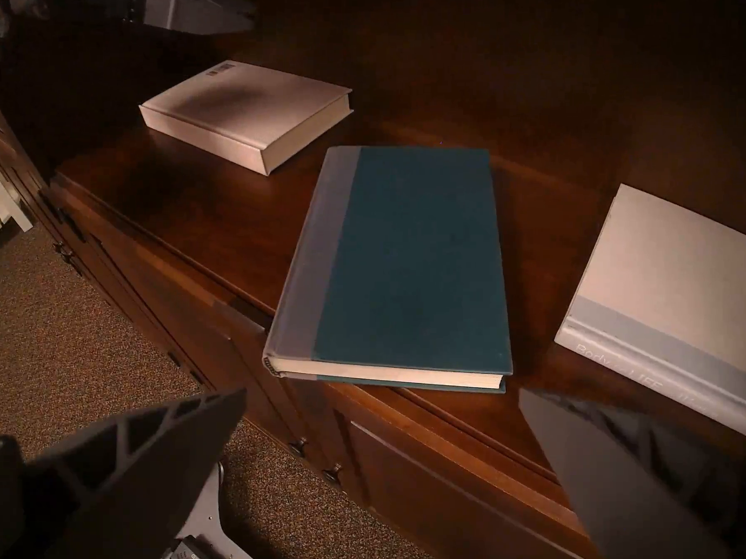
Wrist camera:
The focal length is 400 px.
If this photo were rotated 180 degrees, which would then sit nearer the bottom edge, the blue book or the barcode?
the barcode
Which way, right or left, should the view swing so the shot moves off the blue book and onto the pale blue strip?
right
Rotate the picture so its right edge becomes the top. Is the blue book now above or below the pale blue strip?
below
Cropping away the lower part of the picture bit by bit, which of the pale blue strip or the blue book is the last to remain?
the blue book
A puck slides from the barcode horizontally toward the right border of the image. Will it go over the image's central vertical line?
yes
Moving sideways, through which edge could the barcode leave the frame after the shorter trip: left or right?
left
